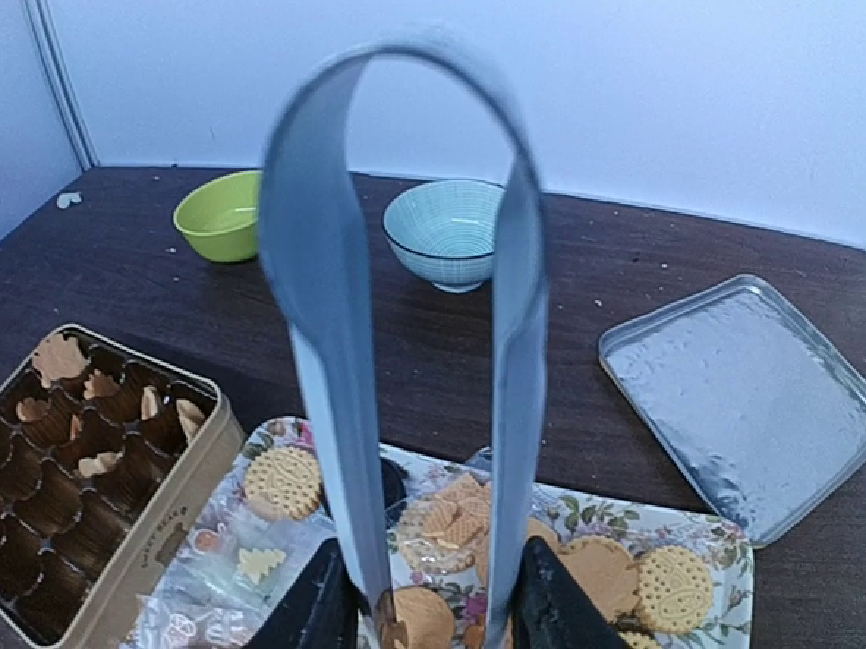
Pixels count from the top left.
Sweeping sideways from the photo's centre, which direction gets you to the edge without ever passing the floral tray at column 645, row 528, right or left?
left
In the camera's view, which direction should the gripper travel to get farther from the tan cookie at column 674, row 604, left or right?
left
